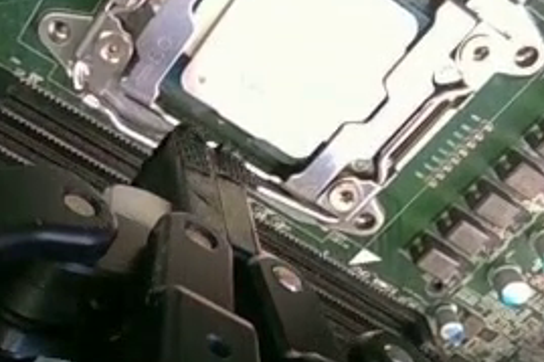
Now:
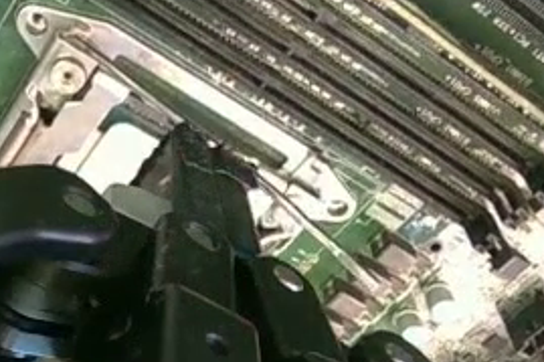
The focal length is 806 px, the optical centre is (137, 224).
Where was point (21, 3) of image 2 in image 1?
out of view
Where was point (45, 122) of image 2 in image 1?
out of view
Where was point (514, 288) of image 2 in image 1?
out of view
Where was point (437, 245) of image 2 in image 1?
out of view
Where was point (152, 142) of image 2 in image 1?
out of view
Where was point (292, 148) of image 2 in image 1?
out of view
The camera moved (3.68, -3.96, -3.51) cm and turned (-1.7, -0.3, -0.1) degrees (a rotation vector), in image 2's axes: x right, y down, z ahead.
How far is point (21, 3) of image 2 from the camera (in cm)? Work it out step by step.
Match in image 1: out of view, so can't triangulate
Depth ≈ 19.1 cm
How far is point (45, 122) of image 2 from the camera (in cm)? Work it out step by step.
Match in image 1: out of view, so can't triangulate
Depth ≈ 20.3 cm
